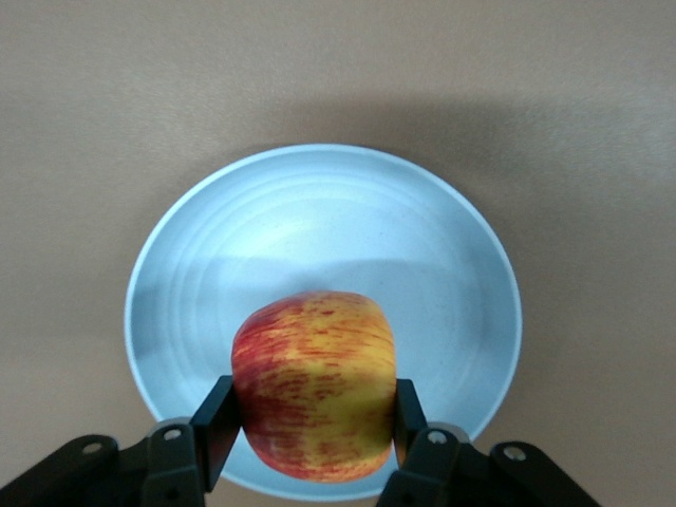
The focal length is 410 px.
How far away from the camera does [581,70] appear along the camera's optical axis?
7.61 inches

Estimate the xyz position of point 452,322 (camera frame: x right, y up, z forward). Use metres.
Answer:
(0.060, -0.035, 0.220)

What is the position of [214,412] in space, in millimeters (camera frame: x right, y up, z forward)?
(-40, -49, 129)

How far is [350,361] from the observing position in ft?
0.417

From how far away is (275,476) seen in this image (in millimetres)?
230

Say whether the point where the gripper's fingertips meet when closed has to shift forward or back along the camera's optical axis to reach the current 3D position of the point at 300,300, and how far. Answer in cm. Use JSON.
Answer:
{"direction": "back", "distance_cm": 2.2}

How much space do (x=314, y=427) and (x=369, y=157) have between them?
0.115m

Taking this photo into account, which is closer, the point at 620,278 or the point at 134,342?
the point at 134,342

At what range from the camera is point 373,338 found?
135mm

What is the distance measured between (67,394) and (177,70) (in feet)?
0.646

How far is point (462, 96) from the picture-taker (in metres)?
0.196

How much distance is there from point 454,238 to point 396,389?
0.287ft

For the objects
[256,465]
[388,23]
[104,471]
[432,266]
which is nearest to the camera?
[104,471]

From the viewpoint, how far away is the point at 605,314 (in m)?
0.231

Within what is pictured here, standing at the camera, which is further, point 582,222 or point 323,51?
point 582,222

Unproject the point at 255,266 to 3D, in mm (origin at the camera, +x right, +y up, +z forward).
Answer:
(-44, -5, 210)

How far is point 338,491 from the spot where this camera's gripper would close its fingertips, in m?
0.095

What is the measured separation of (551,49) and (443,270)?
4.59 inches

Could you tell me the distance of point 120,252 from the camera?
21.5cm

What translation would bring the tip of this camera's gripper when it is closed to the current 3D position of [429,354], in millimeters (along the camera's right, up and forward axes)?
(59, 9, 63)

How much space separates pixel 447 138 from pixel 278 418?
15.0 cm

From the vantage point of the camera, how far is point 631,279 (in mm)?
225

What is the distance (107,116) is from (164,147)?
0.030 meters

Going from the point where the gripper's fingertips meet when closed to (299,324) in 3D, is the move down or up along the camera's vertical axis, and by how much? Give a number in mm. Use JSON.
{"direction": "up", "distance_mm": 41}

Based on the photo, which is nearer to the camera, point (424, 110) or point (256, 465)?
point (424, 110)

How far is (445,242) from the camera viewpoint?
0.671ft

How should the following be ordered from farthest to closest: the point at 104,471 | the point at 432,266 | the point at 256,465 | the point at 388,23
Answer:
1. the point at 256,465
2. the point at 432,266
3. the point at 388,23
4. the point at 104,471
